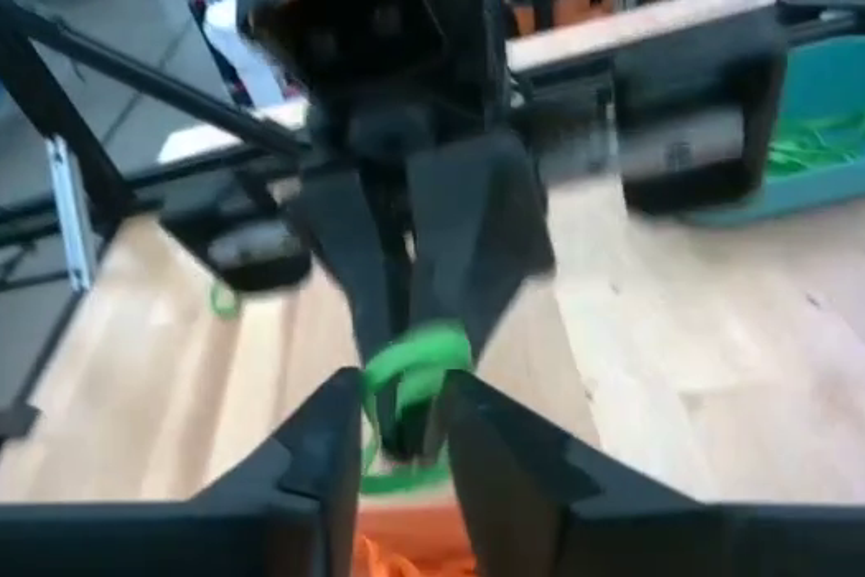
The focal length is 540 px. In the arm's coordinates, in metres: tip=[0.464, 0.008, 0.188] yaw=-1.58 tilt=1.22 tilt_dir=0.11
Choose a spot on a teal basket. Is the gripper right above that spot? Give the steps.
Teal basket: pixel (831, 93)
Where the gripper would land: (426, 440)
Error right in the image ~ 0.292 m
Error up in the image ~ 0.304 m
Image right, in the arm's axes = (cos(yaw), sin(yaw)) = (cos(-1.58), sin(-1.58)) = (-0.009, -1.000)
Image up, in the arm's axes = (-sin(yaw), cos(yaw)) = (1.000, -0.009)
Move = error right * image right + error up * image up = 0.292 * (-0.009, -1.000) + 0.304 * (1.000, -0.009) = (0.301, -0.295) m
Goal = tip + move = (0.464, 0.008) + (0.301, -0.295) = (0.765, -0.287) m
Length of the move = sqrt(0.301**2 + (-0.295)**2) = 0.421 m
Lined up (within 0.02 m)? 0.421 >= 0.02, so no
